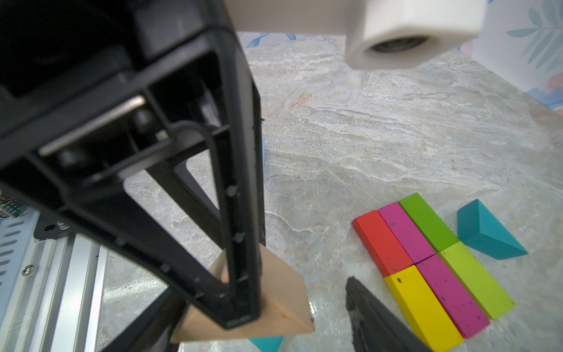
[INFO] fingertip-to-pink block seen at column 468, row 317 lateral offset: 179 mm to the right
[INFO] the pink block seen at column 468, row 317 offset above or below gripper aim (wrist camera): 97 mm down
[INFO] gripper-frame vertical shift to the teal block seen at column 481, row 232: 51 mm down
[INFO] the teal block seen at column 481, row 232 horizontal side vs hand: Right
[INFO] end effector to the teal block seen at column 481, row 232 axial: 96 mm
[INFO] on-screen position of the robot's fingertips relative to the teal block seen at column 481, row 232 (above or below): Below
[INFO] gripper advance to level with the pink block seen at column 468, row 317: 45 mm
